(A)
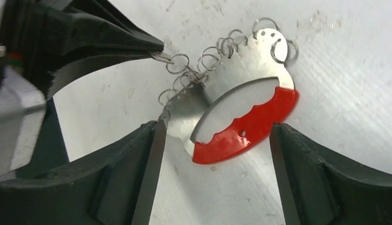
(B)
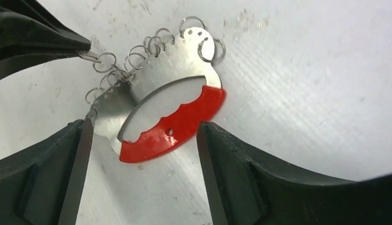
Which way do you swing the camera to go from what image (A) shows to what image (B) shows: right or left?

right

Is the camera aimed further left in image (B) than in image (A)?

no

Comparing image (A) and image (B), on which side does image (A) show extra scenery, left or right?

left

